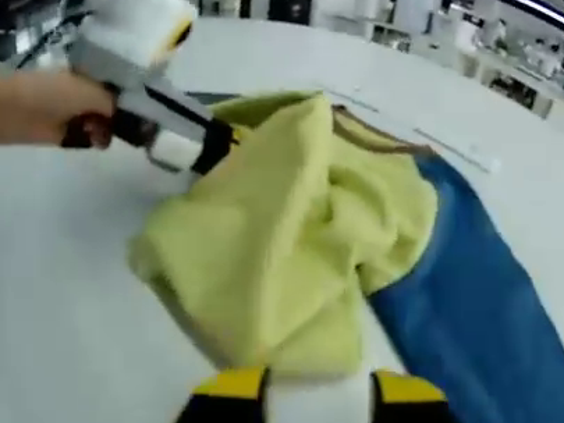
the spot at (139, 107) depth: 157 mm
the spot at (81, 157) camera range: 273 mm
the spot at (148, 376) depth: 121 mm
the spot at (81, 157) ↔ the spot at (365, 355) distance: 335 mm
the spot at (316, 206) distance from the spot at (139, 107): 124 mm
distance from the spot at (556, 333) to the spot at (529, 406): 72 mm
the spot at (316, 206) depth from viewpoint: 165 mm
